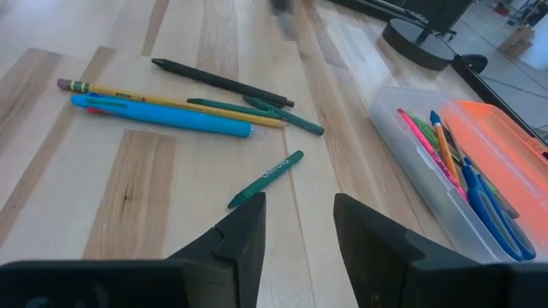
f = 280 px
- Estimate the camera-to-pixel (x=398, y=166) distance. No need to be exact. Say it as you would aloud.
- two hundred ninety-nine millimetres
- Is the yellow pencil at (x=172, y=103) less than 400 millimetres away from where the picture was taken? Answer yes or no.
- yes
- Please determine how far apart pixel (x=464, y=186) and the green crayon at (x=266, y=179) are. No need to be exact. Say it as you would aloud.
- two hundred twelve millimetres
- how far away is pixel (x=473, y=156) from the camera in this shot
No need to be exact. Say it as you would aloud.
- three hundred thirty-eight millimetres
